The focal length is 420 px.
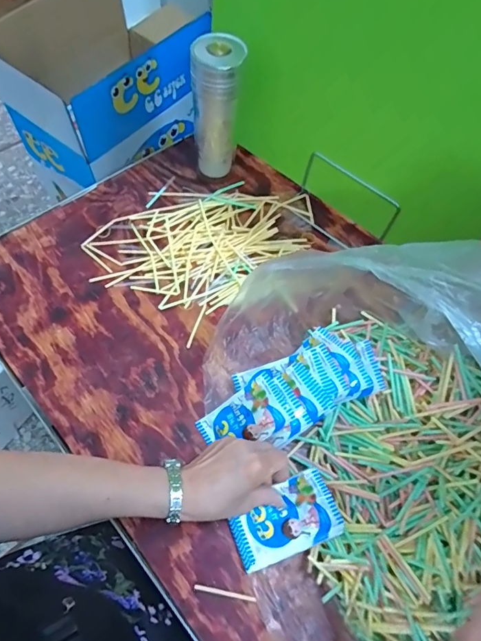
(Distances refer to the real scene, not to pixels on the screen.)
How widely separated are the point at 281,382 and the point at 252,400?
0.127 ft

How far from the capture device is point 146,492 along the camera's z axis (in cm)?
37.2

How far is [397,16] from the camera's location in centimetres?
74.4

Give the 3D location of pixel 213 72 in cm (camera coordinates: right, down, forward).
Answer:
(-3.3, -29.7, 52.3)

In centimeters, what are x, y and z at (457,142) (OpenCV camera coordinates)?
(45.4, -37.1, 93.4)

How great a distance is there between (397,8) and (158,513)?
0.844 meters

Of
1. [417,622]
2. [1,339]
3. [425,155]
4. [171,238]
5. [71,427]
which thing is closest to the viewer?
[417,622]

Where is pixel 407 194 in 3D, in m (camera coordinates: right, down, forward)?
(0.371, -0.280, 0.981)

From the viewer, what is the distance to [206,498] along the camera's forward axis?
37.9cm

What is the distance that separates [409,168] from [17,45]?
789mm

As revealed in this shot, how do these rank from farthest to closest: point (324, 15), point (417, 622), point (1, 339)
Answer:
point (324, 15), point (1, 339), point (417, 622)

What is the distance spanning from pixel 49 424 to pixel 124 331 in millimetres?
146

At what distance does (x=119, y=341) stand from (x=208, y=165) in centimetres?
30.2

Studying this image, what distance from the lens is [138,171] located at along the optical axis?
679 millimetres

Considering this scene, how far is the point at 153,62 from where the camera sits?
66.3cm

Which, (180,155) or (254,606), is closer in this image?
(254,606)

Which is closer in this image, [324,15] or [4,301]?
[4,301]

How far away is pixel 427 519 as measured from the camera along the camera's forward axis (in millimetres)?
414

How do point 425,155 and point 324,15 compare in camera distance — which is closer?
point 324,15

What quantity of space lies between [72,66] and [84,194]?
37.8 centimetres

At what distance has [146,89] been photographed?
689 millimetres

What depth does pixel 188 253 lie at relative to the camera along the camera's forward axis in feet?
1.964

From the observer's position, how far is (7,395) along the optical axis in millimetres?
927
